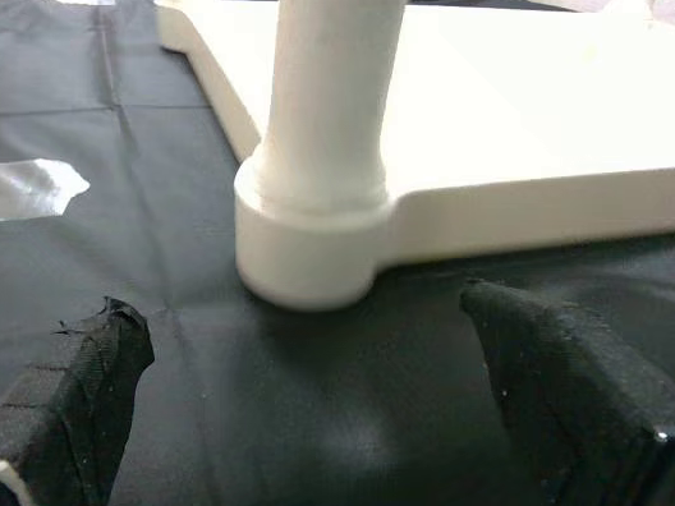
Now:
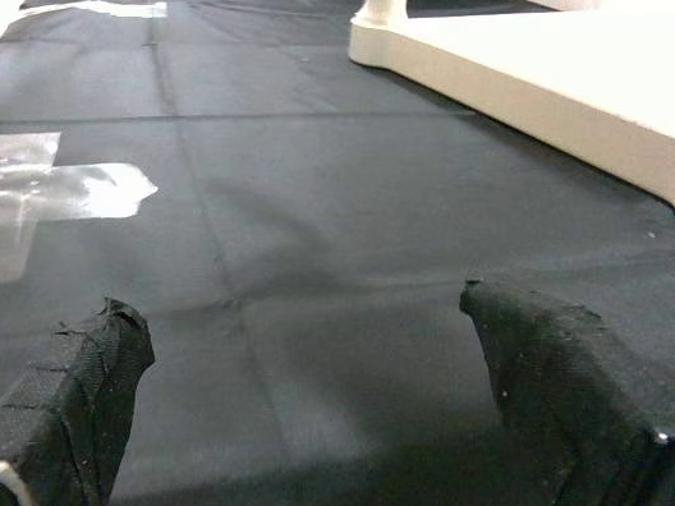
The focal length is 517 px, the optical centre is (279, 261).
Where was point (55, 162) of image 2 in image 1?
out of view
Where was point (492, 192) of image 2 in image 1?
hidden
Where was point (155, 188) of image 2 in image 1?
[86, 186]
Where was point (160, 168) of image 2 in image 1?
[93, 164]
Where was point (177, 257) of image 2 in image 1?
[105, 262]
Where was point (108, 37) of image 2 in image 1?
[49, 26]
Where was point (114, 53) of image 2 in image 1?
[54, 42]
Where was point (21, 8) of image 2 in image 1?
out of view
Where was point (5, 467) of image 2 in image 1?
on the gripper
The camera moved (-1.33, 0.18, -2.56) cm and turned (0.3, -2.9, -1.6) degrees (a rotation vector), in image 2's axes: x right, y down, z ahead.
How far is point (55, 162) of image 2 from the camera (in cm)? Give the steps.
Same point in image 1: out of view, so can't triangulate
Depth ≈ 30.5 cm
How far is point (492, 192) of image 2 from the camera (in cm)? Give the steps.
Same point in image 1: hidden, so can't triangulate
Depth ≈ 32.9 cm
